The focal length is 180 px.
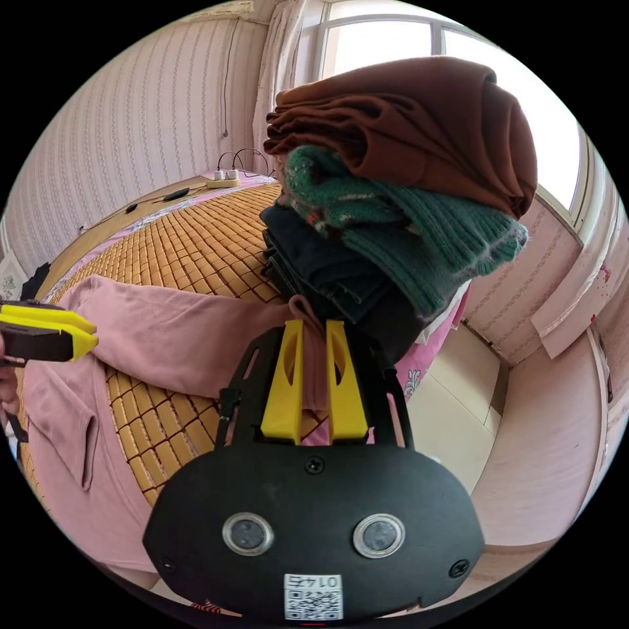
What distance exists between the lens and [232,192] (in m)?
0.607

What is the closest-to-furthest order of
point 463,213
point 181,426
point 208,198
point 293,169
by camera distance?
point 463,213 < point 293,169 < point 181,426 < point 208,198

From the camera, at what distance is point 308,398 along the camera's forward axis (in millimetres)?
155

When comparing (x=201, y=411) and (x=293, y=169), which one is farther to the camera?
(x=201, y=411)

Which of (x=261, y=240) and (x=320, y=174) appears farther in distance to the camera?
(x=261, y=240)

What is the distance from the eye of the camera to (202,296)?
231mm

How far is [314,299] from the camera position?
0.562 ft

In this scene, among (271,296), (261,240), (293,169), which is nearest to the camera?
(293,169)

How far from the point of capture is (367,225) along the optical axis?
12.5 centimetres

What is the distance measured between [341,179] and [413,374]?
0.771ft

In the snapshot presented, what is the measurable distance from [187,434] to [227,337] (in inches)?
4.63

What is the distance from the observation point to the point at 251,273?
278mm

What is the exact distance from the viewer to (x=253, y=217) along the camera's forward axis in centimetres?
42.7

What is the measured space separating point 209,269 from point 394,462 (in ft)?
1.124

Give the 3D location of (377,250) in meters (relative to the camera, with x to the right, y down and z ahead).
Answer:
(0.045, -0.051, 0.123)

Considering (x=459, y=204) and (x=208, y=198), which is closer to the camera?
(x=459, y=204)

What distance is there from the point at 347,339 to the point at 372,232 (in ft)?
0.271

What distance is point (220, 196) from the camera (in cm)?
58.6

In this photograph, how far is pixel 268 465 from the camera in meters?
0.043

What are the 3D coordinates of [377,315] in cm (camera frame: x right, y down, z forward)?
(5.6, -0.5, 15.9)

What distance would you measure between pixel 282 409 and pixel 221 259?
0.322 meters

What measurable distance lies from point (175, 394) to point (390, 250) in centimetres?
24.7

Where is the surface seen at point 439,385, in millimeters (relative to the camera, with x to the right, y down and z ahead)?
(636, 328, 779)
